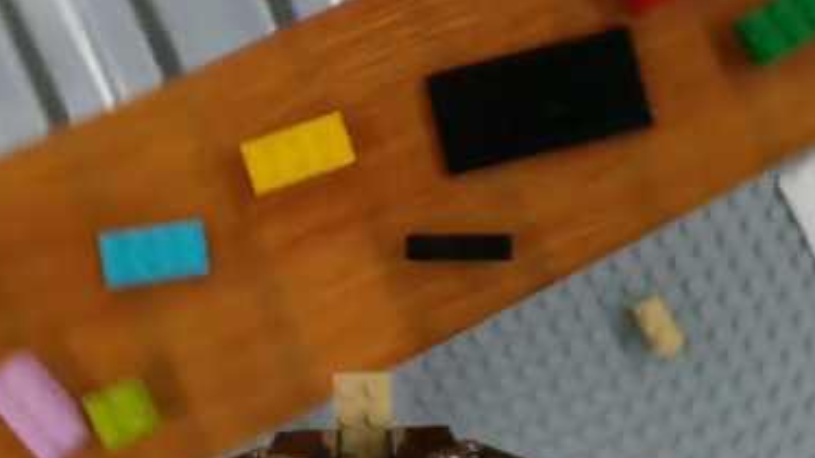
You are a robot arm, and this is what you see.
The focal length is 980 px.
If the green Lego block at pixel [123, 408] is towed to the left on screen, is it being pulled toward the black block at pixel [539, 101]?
no
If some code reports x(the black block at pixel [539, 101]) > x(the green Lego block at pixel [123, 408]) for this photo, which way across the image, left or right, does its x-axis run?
right
